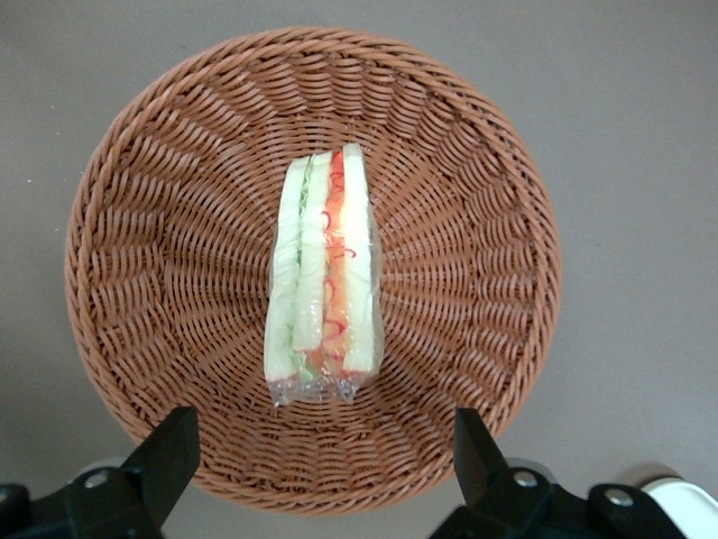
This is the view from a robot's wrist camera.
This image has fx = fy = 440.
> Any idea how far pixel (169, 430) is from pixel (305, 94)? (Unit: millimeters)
213 mm
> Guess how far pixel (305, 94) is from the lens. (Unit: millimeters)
269 mm
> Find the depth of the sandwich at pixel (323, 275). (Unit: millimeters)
207 mm
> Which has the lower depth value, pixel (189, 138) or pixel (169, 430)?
Pixel (169, 430)
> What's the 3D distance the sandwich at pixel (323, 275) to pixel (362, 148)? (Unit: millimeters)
116 mm
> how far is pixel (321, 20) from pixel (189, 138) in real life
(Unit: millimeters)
119 mm
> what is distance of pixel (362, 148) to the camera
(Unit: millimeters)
286 mm
